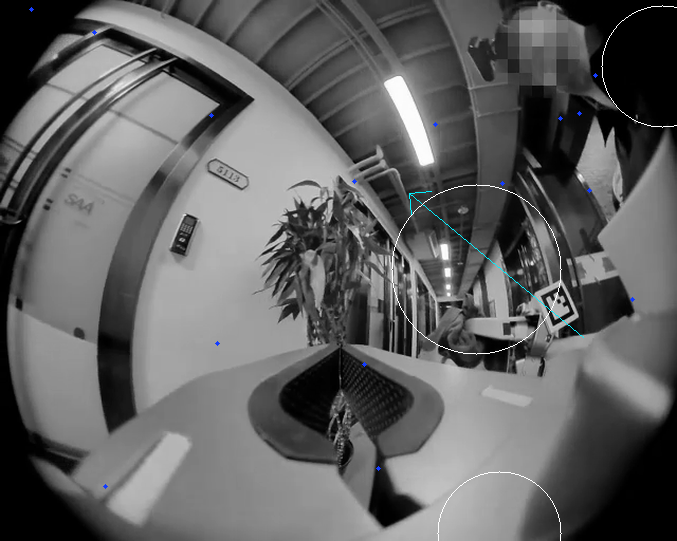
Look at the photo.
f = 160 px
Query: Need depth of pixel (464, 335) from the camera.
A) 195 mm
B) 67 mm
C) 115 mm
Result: A)
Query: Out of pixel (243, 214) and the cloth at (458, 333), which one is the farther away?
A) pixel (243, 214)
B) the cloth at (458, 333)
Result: A)
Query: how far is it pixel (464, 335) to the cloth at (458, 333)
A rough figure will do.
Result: 11 mm.
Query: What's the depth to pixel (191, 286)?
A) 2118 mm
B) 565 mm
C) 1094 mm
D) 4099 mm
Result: B)
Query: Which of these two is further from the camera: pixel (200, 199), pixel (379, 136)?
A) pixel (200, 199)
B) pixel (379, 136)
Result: B)
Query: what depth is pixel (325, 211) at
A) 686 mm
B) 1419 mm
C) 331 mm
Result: A)
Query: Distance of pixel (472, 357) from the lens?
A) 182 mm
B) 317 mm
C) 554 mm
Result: A)
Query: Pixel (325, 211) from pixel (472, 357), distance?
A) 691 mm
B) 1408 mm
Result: A)
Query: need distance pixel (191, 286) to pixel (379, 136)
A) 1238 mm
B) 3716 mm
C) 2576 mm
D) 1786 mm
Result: C)
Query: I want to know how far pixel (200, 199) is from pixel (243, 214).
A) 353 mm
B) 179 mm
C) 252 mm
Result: C)
